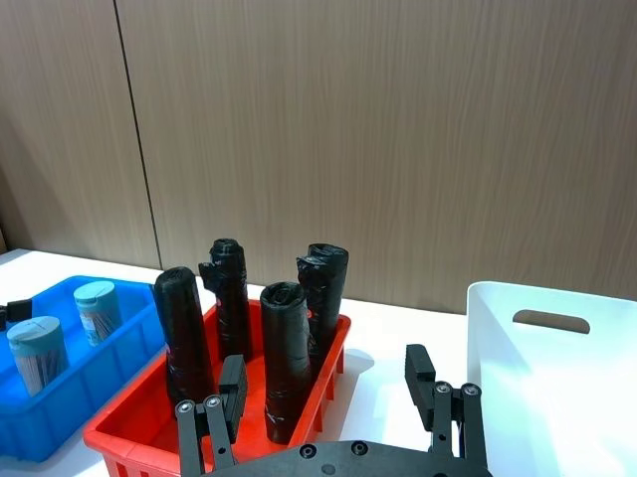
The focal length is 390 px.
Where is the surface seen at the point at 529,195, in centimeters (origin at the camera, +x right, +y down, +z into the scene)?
(27.8, -5.7, 51.0)

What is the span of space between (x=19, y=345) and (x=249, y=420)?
0.254 meters

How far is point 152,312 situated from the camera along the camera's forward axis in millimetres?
497

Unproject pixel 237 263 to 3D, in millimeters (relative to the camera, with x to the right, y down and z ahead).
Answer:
(-91, 28, 448)

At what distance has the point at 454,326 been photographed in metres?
0.570

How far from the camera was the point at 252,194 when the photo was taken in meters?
0.637

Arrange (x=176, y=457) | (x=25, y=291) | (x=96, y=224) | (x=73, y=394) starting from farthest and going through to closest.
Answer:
(x=96, y=224), (x=25, y=291), (x=73, y=394), (x=176, y=457)

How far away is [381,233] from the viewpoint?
0.592 metres

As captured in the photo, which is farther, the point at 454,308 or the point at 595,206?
the point at 454,308

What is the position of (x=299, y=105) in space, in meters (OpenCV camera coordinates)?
(-0.026, -0.193, 0.566)

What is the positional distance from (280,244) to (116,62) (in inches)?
15.58

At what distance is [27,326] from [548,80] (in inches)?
25.88

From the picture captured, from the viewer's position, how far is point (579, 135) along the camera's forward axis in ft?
1.536

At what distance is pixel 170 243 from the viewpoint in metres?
0.720

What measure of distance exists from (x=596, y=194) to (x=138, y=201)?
70.9 cm

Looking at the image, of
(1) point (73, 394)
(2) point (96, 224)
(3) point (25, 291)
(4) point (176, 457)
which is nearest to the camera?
(4) point (176, 457)

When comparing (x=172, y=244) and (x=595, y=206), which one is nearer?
(x=595, y=206)

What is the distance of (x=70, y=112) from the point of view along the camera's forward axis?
687mm

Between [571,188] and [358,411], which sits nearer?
[358,411]

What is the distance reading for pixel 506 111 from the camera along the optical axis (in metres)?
0.484

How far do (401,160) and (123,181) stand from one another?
0.493m

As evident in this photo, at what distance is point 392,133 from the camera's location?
538 millimetres

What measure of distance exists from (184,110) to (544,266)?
586mm
